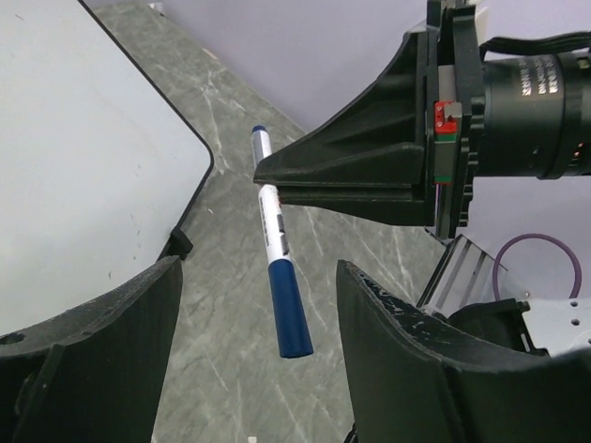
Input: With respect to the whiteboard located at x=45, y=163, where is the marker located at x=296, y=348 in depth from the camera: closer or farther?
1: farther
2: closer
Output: 2
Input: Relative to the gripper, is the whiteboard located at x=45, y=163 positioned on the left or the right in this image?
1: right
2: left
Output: 2
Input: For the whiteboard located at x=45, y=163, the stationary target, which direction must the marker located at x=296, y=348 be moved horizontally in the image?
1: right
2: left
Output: 2
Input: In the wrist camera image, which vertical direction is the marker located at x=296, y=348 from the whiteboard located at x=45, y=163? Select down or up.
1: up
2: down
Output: 2
